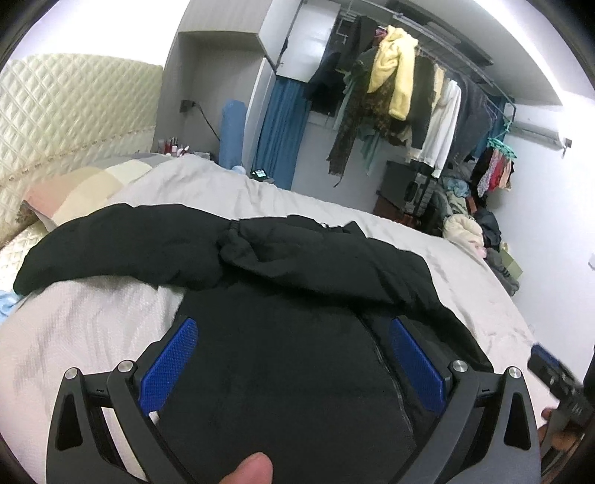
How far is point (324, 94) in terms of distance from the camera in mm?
1585

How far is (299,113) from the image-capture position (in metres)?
1.944

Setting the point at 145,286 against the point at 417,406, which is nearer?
the point at 417,406

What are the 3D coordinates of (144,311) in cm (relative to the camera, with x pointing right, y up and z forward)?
(-21.3, -8.6, 27.2)

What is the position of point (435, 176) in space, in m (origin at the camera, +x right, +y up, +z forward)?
(1.001, 0.526, 1.330)

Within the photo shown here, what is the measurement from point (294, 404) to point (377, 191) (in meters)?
2.603

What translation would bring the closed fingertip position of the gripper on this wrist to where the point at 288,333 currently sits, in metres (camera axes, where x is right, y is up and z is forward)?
(-0.006, -0.082, 0.181)

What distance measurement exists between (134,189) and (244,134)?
1.105 meters

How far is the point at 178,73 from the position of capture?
36.05 inches

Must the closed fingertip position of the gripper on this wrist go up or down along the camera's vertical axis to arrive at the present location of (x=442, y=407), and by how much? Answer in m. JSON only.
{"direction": "down", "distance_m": 0.018}

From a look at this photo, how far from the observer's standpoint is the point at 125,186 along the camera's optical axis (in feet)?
1.594

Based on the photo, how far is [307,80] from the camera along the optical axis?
1.703 m

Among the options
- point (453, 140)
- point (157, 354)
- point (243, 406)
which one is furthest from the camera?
point (453, 140)

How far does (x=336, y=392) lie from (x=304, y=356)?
66 millimetres

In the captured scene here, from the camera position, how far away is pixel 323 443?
170 mm

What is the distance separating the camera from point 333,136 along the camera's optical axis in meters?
2.127

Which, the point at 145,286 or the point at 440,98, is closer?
the point at 145,286

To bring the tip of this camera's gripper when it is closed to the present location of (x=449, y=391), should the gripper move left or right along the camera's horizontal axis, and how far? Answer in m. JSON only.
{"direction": "right", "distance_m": 0.055}

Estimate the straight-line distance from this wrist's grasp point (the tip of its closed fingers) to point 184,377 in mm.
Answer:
170

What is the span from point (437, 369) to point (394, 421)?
21.5 cm

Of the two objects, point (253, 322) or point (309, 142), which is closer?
point (253, 322)

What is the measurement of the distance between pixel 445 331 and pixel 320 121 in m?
2.203

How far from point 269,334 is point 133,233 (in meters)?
0.276

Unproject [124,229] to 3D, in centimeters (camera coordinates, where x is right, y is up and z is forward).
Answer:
(-28.5, 3.6, 31.0)

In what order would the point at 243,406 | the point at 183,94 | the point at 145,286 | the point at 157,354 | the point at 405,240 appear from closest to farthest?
the point at 157,354, the point at 243,406, the point at 145,286, the point at 405,240, the point at 183,94

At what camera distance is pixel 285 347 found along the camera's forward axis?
0.286m

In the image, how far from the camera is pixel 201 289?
1.150ft
